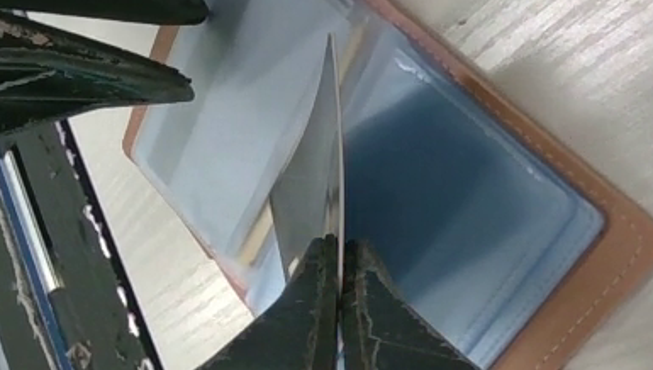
[request] Tell me the distance from the camera to the surface at (636,84). Use inches. Roughly is fine.
[reply] 6 inches
[request] Could you work out the distance between the surface at (557,206) and the surface at (70,43) in inches? Roughly is fine.
[reply] 5 inches
[request] How far off is the surface at (70,43) from whoever took this picture in inches? Roughly is fine.
[reply] 7 inches
[request] Am I right that the surface at (128,112) is closer to the camera than the surface at (265,99), or not?
[reply] nope
[request] Can you tell if the surface at (513,165) is closer to the camera than the surface at (301,106)?
[reply] yep
[request] In this picture, how far from the camera is the surface at (557,206) in inches? Roughly is fine.
[reply] 6 inches
